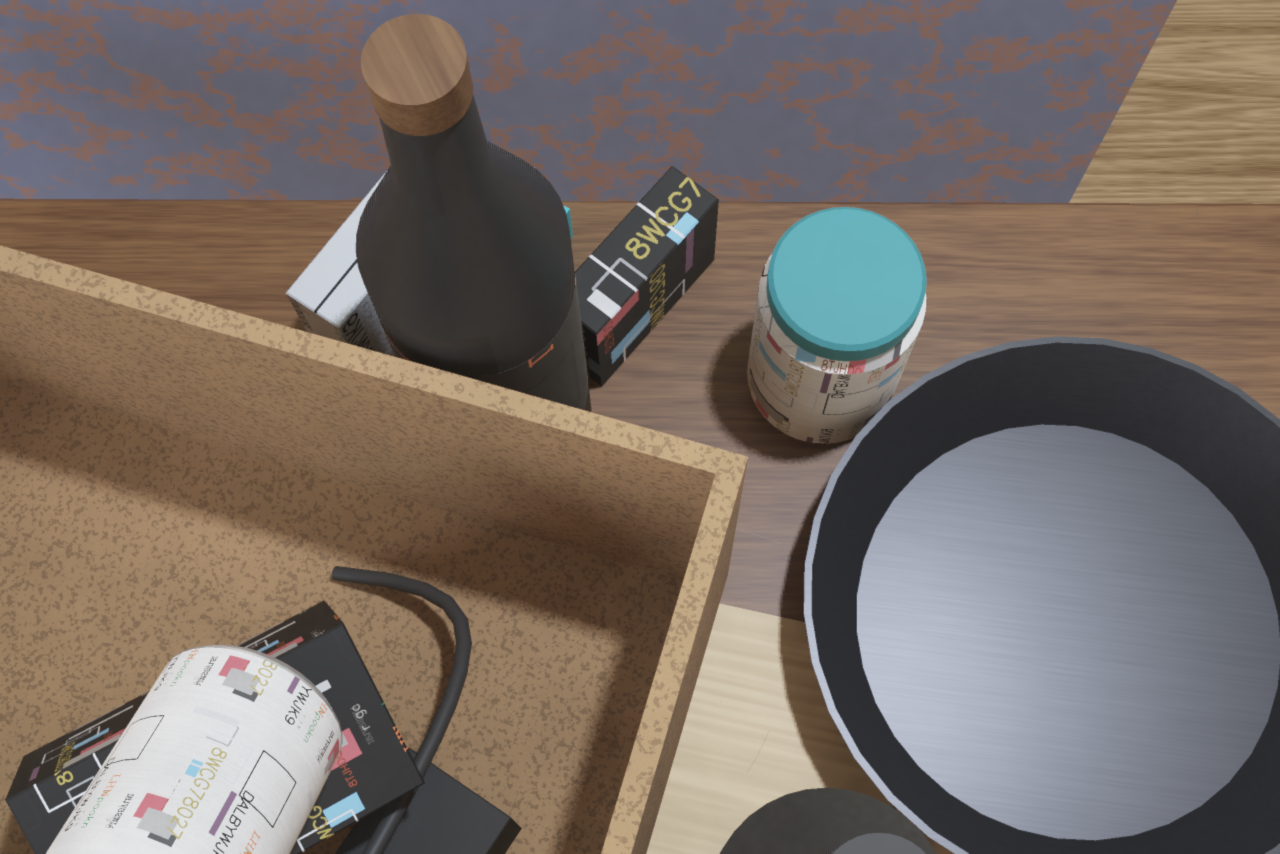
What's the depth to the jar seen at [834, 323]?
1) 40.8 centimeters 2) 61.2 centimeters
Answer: 2) 61.2 centimeters
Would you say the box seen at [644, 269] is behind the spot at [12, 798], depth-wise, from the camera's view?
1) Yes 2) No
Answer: 1) Yes
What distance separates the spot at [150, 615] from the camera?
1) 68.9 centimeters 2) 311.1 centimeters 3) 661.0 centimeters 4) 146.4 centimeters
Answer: 1) 68.9 centimeters
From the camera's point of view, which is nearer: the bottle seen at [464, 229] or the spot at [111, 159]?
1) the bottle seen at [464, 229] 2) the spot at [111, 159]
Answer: 1) the bottle seen at [464, 229]
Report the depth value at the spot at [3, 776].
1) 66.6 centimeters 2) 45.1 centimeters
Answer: 1) 66.6 centimeters
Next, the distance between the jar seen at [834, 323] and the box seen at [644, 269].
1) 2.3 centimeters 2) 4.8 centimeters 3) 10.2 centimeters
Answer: 3) 10.2 centimeters
